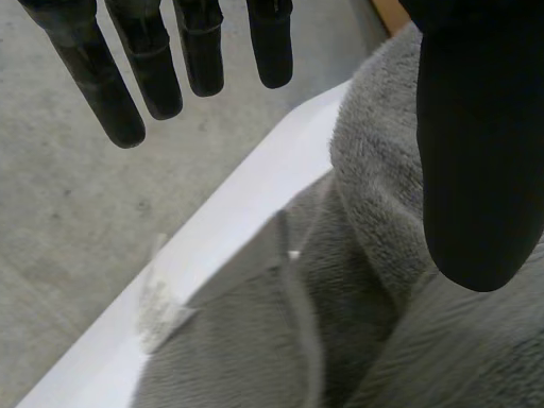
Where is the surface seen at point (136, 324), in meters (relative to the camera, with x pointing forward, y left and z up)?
(0.522, 0.170, -0.152)

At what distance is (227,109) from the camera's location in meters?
0.859

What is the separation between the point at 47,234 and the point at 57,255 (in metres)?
0.034

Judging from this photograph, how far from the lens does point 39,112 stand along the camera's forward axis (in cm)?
62.7

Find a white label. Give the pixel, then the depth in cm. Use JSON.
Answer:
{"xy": [158, 303], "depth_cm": 53.7}

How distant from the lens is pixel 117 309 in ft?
1.974

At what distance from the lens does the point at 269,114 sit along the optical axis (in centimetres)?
93.3

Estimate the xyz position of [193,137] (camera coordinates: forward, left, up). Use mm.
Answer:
(795, 148, 126)

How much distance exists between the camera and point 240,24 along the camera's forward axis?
911 mm

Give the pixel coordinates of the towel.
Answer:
(468, 376)

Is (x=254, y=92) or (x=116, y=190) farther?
(x=254, y=92)

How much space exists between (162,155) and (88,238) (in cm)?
19.4

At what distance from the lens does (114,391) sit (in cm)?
41.8

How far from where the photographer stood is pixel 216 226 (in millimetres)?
646

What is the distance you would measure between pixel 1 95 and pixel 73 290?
300mm

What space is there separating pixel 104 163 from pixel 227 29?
1.342 feet

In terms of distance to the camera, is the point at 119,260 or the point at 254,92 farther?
the point at 254,92

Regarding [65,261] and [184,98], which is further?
[184,98]

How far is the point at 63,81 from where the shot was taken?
65.6cm
